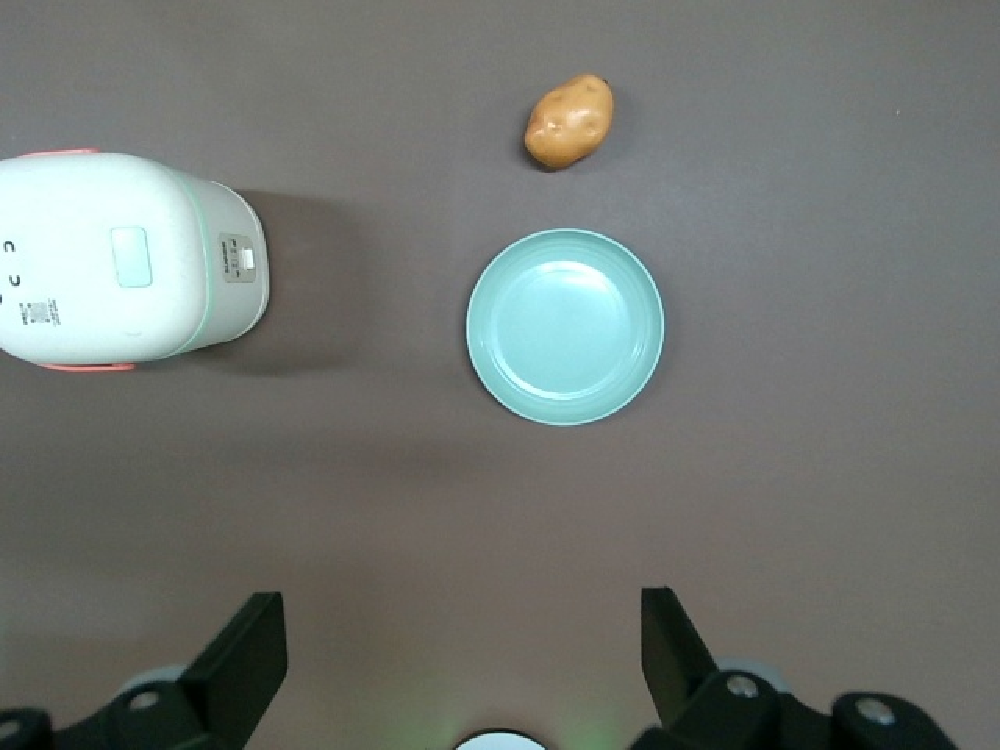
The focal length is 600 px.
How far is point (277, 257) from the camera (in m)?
0.626
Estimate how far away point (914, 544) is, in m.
0.652
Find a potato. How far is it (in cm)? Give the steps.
Location: (571, 117)
Edges: (527, 147), (612, 97)
Apparent size = sqrt((612 - 527)^2 + (147 - 97)^2) = 99 px
Actual size ≈ 8.8 cm
Depth = focal length * actual size / apparent size = 600 * 8.8 / 99 = 53.3 cm
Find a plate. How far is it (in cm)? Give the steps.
Location: (564, 321)
Edges: (495, 396), (635, 256)
Apparent size = sqrt((635 - 495)^2 + (396 - 256)^2) = 198 px
Actual size ≈ 19.8 cm
Depth = focal length * actual size / apparent size = 600 * 19.8 / 198 = 60.0 cm
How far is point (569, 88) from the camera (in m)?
0.544
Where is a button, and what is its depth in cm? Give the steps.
Location: (130, 246)
Edges: (127, 227), (135, 286)
Apparent size = sqrt((135 - 127)^2 + (286 - 227)^2) = 60 px
Actual size ≈ 4.4 cm
Depth = focal length * actual size / apparent size = 600 * 4.4 / 60 = 44.0 cm
